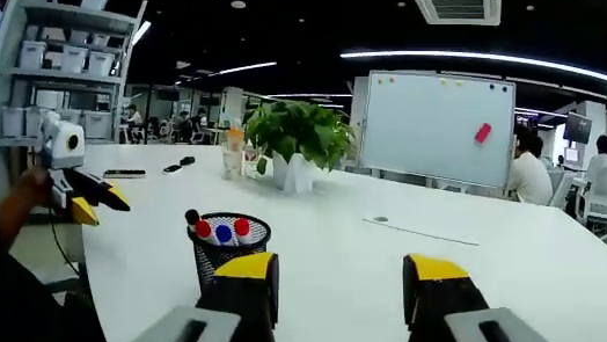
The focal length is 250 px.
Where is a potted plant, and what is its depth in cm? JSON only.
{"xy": [305, 136], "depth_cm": 72.6}
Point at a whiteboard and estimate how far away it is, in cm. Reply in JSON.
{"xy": [425, 118], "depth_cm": 132.6}
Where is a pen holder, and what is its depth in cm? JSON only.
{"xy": [212, 256], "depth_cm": 18.6}
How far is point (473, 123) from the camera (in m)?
1.187
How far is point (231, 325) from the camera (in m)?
0.051
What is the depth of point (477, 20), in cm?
222.6
